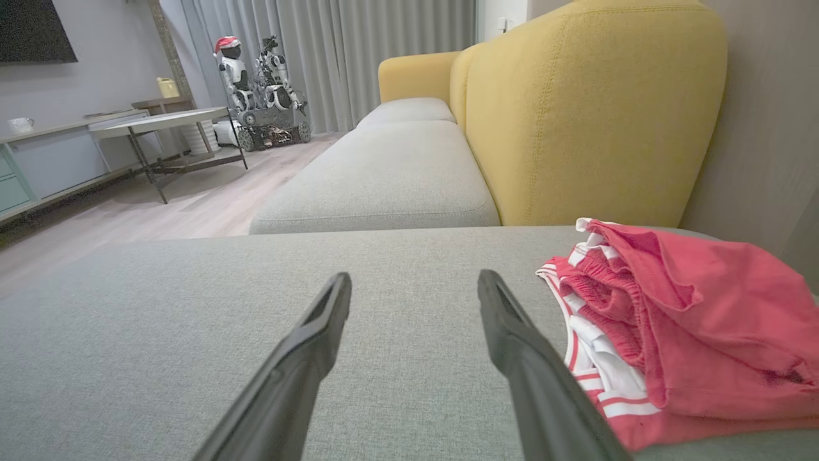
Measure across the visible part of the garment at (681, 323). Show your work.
Physical size ≈ 15.2 cm
Endpoints: (670, 234), (696, 439)
Size in the image = √((696 − 670)² + (439 − 234)²) = 207 px
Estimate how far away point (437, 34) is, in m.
3.166
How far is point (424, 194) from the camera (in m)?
0.677
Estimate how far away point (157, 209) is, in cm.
181.0
